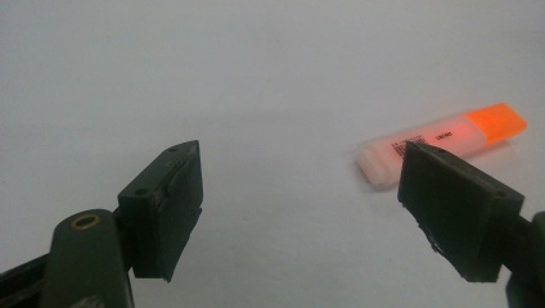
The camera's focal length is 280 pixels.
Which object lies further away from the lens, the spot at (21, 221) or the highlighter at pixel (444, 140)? the highlighter at pixel (444, 140)
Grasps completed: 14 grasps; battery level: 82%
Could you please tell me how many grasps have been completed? 14 grasps have been completed.
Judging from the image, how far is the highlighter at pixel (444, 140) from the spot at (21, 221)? 220 mm
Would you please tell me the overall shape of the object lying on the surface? It is long and narrow, with a rounded end.
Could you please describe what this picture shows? A highlighter with an orange cap lies on a plain, pale surface, partly hidden behind the right one of two black gripper fingers.
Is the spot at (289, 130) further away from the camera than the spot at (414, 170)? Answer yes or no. yes
